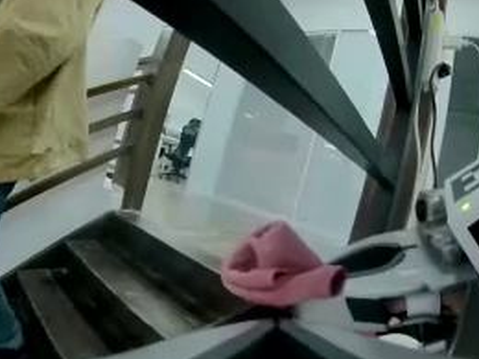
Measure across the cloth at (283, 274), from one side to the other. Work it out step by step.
Actual size ≈ 5.4 cm
Edge pixels: (260, 304), (309, 244)
Size in the image = sqrt((309 - 260)^2 + (304 - 244)^2) = 77 px
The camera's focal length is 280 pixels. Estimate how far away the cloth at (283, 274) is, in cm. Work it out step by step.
Depth = focal length * actual size / size in the image = 280 * 5.4 / 77 = 19.6 cm
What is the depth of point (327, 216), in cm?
262.8
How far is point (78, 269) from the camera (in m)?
0.969
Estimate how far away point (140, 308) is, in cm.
79.4
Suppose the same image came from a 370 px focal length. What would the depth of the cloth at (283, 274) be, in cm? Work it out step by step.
Depth = focal length * actual size / size in the image = 370 * 5.4 / 77 = 25.9 cm
